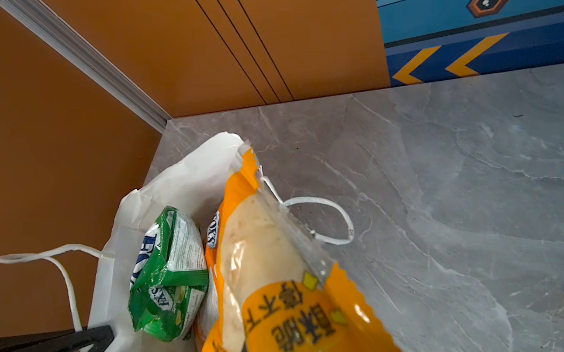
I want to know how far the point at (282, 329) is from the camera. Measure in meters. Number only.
0.073

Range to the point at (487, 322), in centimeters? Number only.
35.4

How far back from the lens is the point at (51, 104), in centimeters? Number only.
60.3

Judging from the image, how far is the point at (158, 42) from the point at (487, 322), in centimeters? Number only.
69.0

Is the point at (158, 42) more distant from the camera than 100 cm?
no

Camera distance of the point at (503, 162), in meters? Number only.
0.420

